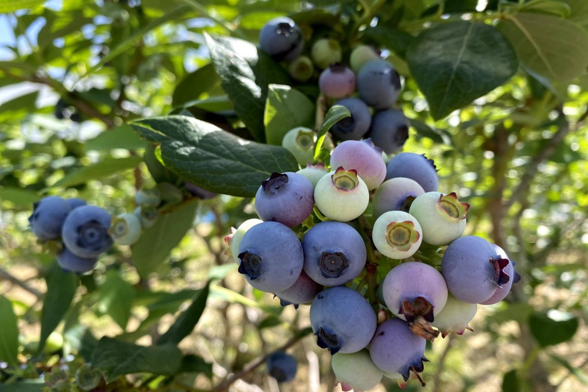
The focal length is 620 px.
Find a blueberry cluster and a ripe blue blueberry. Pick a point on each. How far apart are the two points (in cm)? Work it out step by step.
Blueberry cluster: pixel (364, 247), depth ≈ 14.2 cm
Ripe blue blueberry: pixel (270, 257), depth ≈ 13.5 cm
Offset in the image plane ≈ 2.1 cm
Depth offset = 14.2 - 13.5 = 0.7 cm
Total distance = √(offset in the image plane² + depth offset²) = √(2.1² + 0.7²) = 2.2 cm
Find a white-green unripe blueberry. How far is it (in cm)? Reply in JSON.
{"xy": [440, 217], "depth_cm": 14.2}
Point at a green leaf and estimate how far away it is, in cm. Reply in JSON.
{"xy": [214, 155], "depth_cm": 17.2}
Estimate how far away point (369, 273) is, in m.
0.150
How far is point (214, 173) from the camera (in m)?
0.171
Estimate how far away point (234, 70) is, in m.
0.200
